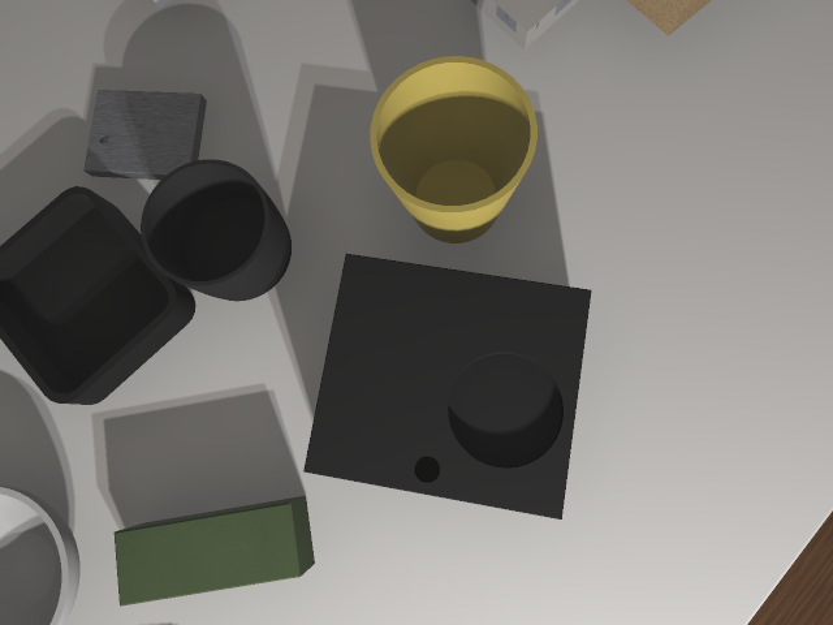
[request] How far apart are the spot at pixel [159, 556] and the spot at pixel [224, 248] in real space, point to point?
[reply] 162 mm.
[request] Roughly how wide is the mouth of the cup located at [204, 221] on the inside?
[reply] 60 mm.
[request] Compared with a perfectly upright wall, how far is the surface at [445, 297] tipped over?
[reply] 90 degrees.
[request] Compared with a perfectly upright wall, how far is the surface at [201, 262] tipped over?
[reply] 90 degrees.
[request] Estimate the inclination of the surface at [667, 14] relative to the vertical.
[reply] 10 degrees.
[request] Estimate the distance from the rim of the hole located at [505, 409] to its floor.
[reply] 8 mm.
